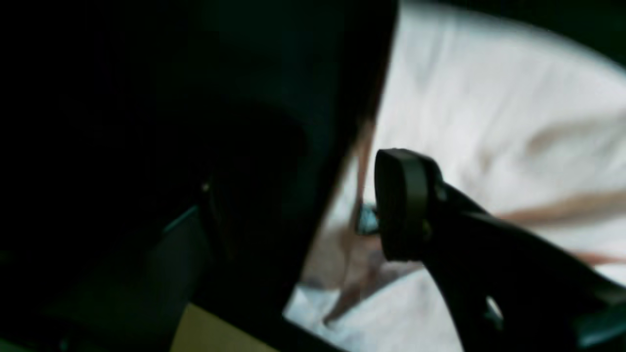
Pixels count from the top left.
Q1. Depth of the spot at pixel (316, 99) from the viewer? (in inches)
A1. 6.1 inches

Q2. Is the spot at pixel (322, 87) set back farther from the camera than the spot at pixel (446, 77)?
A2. yes

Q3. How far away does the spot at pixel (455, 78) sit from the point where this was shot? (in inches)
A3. 5.2 inches

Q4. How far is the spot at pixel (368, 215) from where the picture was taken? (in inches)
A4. 6.0 inches

